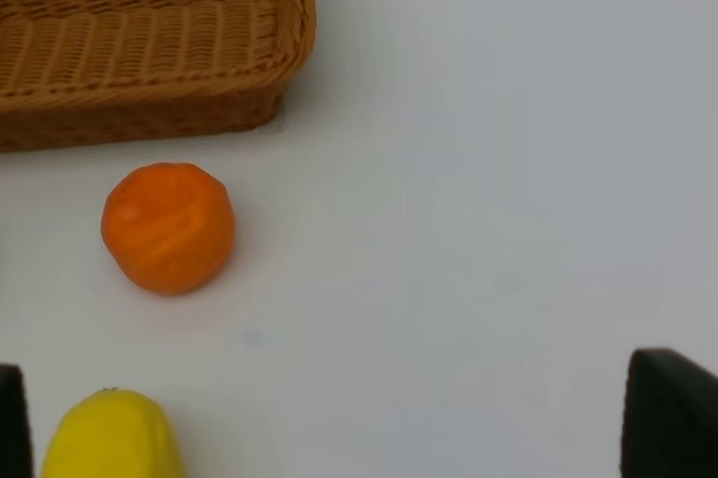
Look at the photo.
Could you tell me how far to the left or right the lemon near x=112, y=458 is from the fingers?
Left 7.3 centimetres

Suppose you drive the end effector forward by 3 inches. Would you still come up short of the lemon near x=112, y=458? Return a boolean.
True

